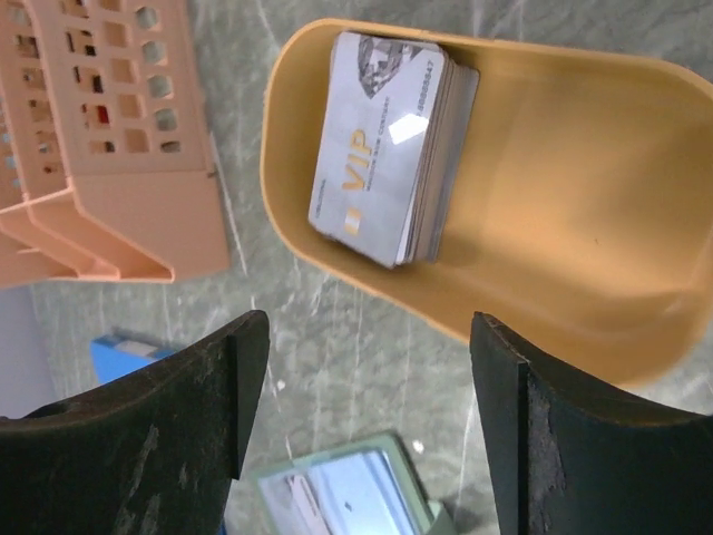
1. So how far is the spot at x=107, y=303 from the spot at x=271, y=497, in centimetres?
Around 27.5 cm, point to point.
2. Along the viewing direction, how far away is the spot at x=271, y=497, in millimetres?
I'd estimate 355 mm.
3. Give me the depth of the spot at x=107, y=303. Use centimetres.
Somewhere near 50.5 cm.
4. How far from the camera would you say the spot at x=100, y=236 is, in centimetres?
Roughly 35.9 cm from the viewpoint.
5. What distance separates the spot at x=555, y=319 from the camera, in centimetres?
I'd estimate 18.5 cm.
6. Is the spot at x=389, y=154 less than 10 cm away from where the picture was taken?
No.
